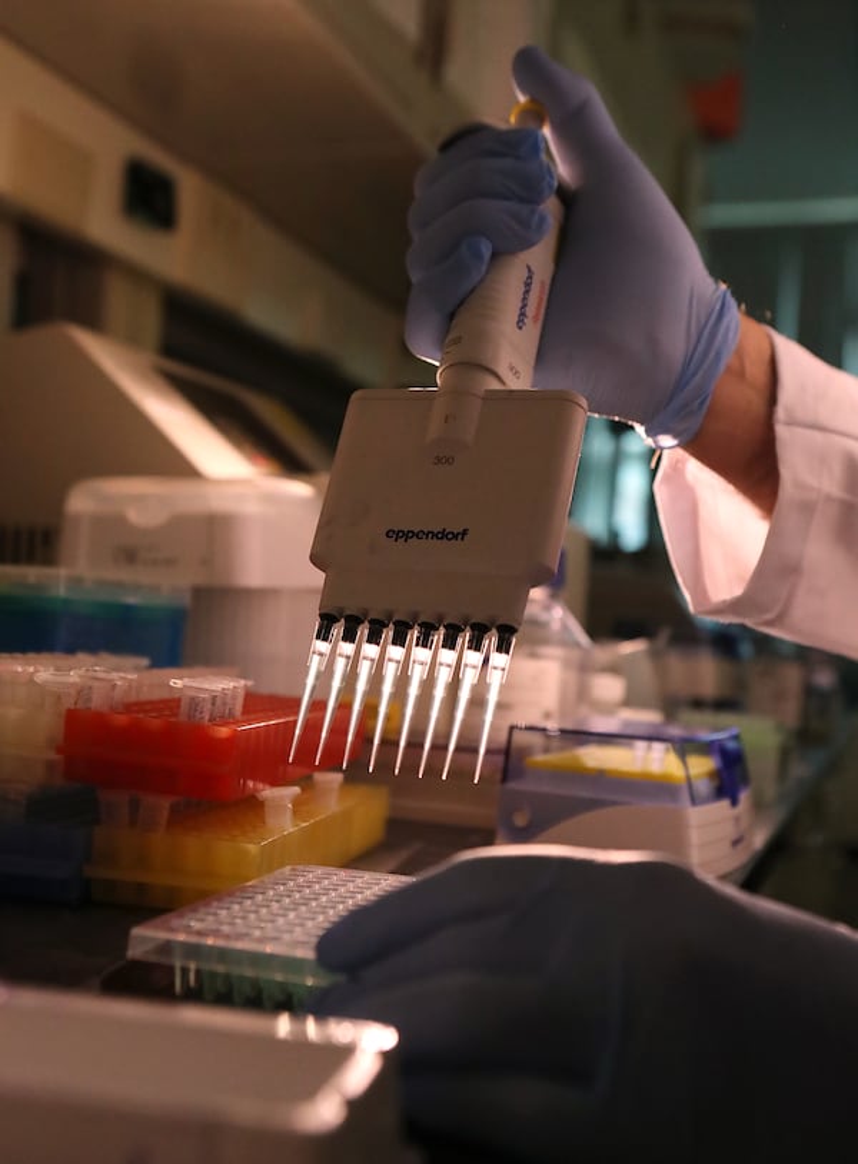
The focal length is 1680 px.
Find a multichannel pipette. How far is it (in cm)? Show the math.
Pixel: (449, 508)
Edges: (369, 765), (535, 107)
Apparent span = √((535 - 369)² + (765 - 107)²) = 679 px
Real span ≈ 21.7 cm
Distance from the camera = focal length · real span / apparent span = 1680 · 21.7 / 679 = 53.7 cm
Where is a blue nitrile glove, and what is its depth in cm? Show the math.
Pixel: (602, 268)
Edges: (468, 136), (705, 408)
Apparent span = √((705 - 468)² + (408 - 136)²) = 361 px
Real span ≈ 15.6 cm
Distance from the camera = focal length · real span / apparent span = 1680 · 15.6 / 361 = 72.6 cm
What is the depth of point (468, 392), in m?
0.55
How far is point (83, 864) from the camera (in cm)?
55.5
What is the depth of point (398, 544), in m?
0.53
